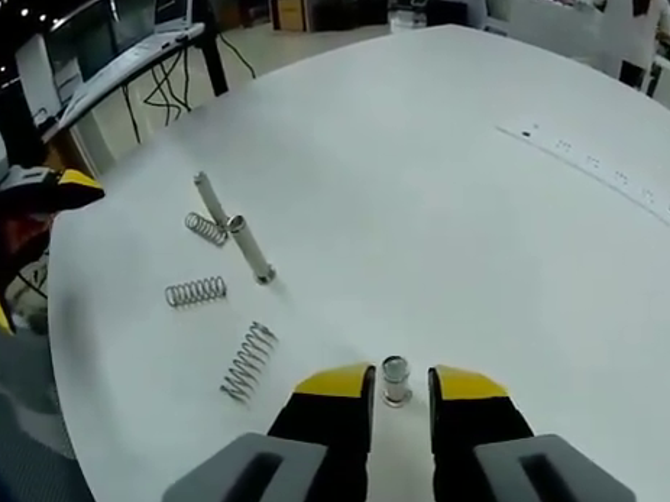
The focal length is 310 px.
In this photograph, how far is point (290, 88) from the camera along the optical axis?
0.460 metres

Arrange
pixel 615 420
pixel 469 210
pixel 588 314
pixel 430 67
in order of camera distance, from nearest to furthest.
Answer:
pixel 615 420
pixel 588 314
pixel 469 210
pixel 430 67

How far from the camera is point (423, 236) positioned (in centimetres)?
22.9

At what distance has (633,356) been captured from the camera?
12.9 cm

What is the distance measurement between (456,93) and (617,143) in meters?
0.261

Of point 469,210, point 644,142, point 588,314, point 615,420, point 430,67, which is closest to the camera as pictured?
point 615,420

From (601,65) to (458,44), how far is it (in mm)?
633

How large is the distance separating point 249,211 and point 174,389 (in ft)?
0.549

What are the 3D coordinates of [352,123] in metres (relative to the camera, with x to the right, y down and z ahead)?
(0.017, -0.155, 0.353)

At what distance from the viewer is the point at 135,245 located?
0.911ft

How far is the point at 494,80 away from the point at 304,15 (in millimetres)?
4689

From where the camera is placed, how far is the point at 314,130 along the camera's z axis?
353mm

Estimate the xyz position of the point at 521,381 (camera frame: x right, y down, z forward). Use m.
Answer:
(0.108, 0.081, 0.147)

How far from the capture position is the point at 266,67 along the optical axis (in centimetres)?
287.2

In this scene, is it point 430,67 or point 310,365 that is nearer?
point 310,365

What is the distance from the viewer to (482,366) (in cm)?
16.0

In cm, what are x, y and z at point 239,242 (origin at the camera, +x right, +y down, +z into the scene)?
(-6.2, -0.5, 19.0)

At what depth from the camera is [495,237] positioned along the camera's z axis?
0.707 ft

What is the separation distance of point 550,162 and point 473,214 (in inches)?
5.46

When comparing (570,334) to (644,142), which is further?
(644,142)

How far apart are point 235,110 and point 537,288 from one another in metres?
0.473

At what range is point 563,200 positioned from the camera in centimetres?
22.9

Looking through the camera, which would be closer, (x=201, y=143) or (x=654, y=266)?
(x=654, y=266)
